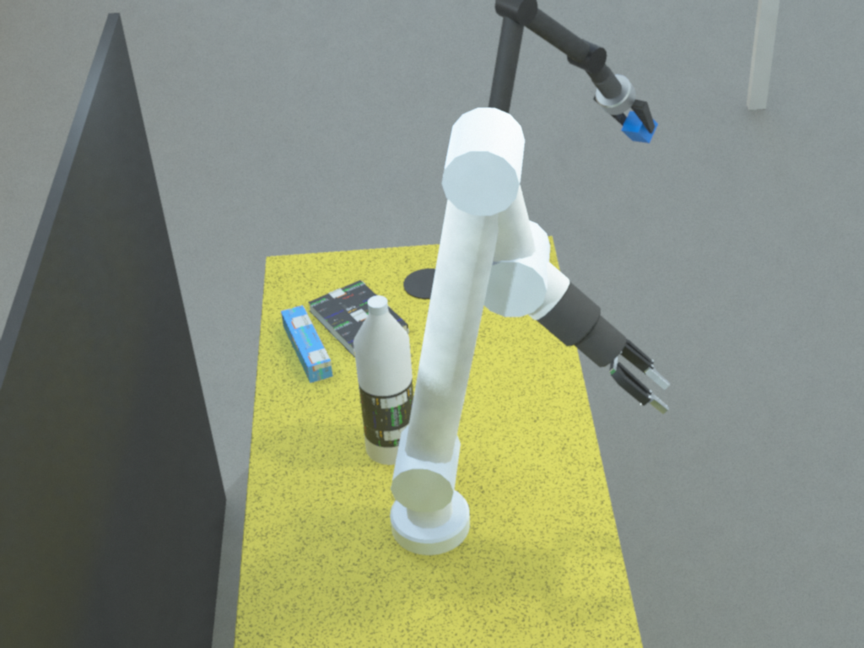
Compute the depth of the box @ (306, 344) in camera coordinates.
7.6 feet
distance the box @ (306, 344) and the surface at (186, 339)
1.5 feet
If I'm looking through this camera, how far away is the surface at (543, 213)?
13.0 feet
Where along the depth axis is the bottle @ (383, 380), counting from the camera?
6.6 feet
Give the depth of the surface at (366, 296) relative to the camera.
8.1 feet
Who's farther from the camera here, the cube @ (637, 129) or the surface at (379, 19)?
the surface at (379, 19)
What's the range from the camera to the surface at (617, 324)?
11.5 feet
